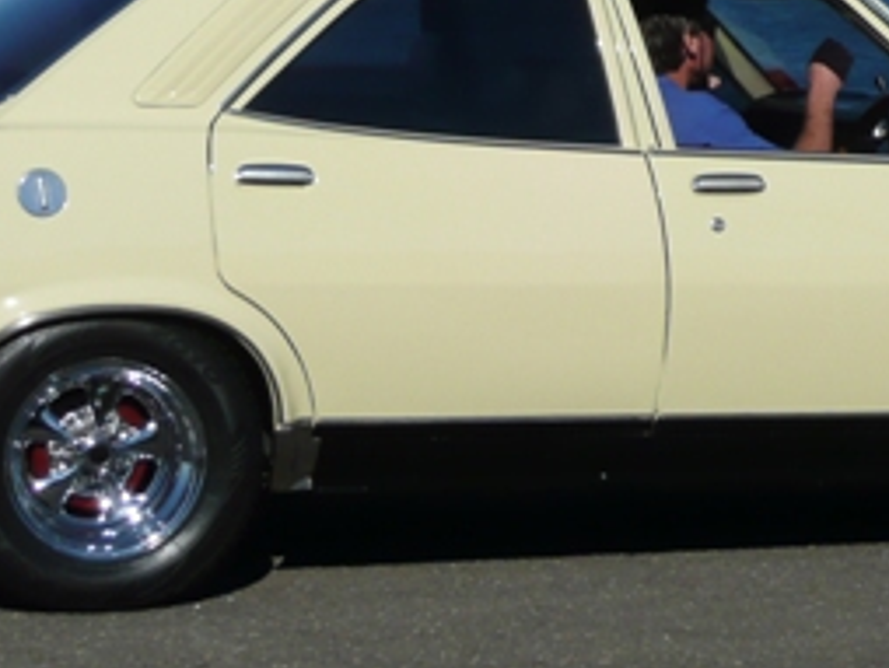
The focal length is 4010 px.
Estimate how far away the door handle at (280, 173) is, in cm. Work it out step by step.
Endpoints: (233, 174), (314, 174)
Real size ≈ 16.4 cm
Size in pixels = 314 - 233 = 81 px
Distance from the camera = focal length · real size / size in pixels = 4010 · 16.4 / 81 = 811.9 cm
